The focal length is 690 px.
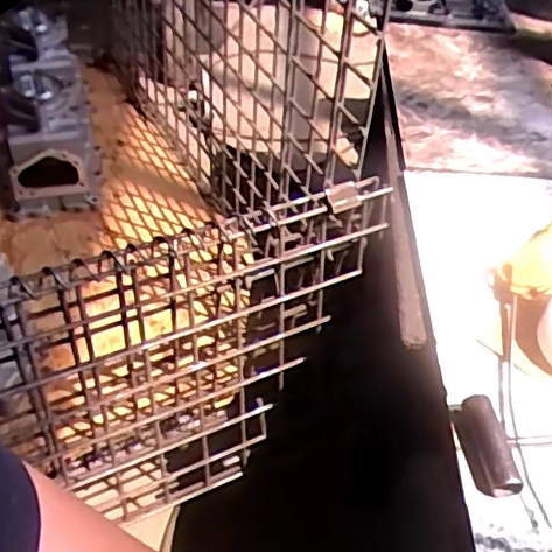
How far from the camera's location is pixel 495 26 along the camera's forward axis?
1.157m

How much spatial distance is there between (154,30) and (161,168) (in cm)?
24.7

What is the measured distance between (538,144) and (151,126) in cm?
73.8

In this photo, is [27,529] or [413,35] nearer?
[27,529]

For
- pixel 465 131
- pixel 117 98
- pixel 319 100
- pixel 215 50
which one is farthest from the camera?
pixel 117 98

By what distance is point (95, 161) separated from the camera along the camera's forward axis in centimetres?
124.6

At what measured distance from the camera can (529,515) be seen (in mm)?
529

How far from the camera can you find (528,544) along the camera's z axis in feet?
1.688

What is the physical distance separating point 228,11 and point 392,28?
0.290 metres

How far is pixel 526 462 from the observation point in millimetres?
558

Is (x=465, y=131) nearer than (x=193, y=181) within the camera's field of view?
Yes

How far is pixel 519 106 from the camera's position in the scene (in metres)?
0.972

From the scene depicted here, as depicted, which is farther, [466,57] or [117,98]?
[117,98]

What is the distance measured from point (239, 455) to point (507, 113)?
1.962ft

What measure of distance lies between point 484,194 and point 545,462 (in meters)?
0.379

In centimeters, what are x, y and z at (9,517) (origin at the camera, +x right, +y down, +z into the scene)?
(-9.7, 8.9, 25.5)

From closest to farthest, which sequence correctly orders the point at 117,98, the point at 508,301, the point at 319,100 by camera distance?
the point at 508,301, the point at 319,100, the point at 117,98

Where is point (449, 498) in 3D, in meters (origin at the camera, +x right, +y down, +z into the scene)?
(0.245, 0.314, 0.961)

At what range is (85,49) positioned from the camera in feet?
4.808

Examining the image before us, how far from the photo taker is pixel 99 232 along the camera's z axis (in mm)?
1168

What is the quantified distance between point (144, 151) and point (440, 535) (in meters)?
0.854

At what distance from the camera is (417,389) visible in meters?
0.942

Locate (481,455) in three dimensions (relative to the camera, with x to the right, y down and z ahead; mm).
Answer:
(165, 145, 547)
